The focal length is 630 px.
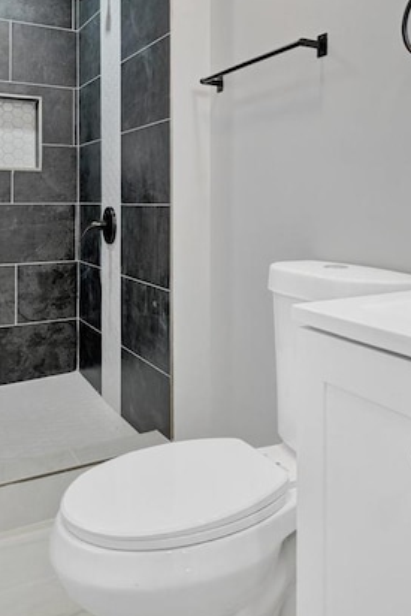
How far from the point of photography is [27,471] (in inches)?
86.8

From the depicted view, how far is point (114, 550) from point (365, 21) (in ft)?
4.05

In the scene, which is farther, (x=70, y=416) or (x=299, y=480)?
(x=70, y=416)

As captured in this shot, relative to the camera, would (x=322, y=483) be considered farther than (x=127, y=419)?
No

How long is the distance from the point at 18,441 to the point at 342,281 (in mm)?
1785

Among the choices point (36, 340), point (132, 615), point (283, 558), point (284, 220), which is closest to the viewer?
point (132, 615)

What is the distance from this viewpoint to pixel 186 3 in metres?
2.08

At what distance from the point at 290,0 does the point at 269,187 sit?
0.55 meters

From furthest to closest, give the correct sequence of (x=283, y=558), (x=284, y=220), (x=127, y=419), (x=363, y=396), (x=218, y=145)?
(x=127, y=419) → (x=218, y=145) → (x=284, y=220) → (x=283, y=558) → (x=363, y=396)

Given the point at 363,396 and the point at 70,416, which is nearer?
the point at 363,396

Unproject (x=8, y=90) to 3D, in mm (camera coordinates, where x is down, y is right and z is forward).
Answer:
(-1082, -957, 3084)

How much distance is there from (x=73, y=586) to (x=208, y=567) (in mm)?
229

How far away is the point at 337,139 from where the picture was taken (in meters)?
1.55

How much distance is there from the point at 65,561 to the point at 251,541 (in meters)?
0.32

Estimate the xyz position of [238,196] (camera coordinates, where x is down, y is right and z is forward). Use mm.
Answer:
(-376, 112, 2041)

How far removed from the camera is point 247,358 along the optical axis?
208 cm

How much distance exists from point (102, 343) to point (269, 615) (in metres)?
1.79

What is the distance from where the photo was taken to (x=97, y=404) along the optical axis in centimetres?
307

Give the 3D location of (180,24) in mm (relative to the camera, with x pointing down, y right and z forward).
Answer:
(-997, -90, 2096)

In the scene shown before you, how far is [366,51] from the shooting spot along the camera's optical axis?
1409 mm

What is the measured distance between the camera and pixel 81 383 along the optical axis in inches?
130

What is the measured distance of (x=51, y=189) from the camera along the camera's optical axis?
10.7 ft

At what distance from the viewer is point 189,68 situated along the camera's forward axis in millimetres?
2136
